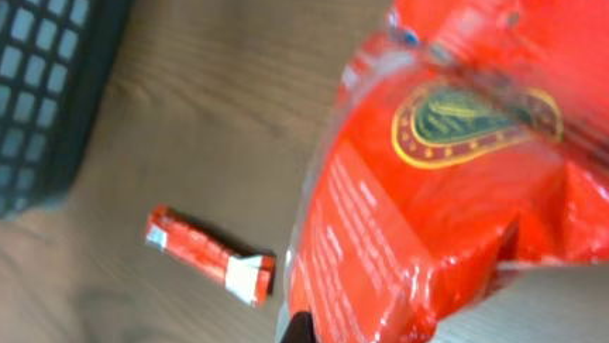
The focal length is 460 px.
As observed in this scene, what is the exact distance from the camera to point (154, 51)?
481mm

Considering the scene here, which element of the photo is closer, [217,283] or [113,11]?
[217,283]

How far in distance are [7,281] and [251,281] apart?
399mm

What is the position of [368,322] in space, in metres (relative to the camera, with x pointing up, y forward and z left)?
(-0.024, 0.072, -0.010)

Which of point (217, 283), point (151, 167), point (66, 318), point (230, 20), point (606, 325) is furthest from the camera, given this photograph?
point (66, 318)

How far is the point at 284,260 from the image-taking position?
34.1 centimetres

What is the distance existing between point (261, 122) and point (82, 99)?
0.787 ft

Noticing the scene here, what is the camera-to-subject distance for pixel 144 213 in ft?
1.459

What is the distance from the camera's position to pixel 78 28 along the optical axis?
1.571 feet

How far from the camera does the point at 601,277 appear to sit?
8.80 inches

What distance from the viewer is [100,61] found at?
1.674 ft

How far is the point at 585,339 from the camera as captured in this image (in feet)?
0.731

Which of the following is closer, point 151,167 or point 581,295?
point 581,295

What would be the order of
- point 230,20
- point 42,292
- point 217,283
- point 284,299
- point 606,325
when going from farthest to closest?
point 42,292 > point 230,20 > point 217,283 > point 284,299 > point 606,325

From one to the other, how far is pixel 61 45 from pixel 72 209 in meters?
0.173

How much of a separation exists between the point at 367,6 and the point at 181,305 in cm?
28.7

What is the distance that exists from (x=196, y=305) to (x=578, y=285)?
0.286 m

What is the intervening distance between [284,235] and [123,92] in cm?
26.9

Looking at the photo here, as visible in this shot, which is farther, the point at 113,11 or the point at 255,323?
the point at 113,11

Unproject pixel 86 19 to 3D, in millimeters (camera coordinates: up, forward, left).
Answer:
(155, 483, 221)

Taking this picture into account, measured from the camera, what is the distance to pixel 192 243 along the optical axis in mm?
383

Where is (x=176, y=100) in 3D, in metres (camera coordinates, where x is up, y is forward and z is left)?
(0.067, 0.446, 0.121)

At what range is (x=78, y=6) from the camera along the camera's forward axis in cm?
47.3
